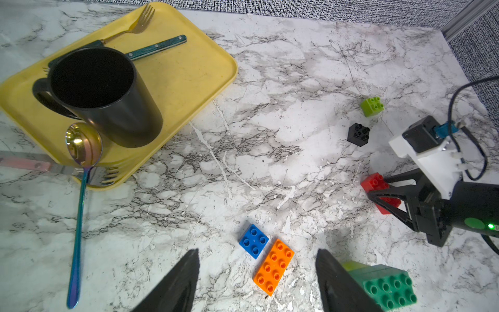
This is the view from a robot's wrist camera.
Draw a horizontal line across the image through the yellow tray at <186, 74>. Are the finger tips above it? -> no
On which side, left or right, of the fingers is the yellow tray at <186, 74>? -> left
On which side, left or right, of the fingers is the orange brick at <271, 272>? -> right
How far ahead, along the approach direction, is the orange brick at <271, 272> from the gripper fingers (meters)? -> 0.087 meters
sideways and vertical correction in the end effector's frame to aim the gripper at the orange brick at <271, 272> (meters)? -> right by 0.022 meters / down by 0.152 meters
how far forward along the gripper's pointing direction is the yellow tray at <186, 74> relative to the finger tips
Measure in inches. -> 10.9 inches
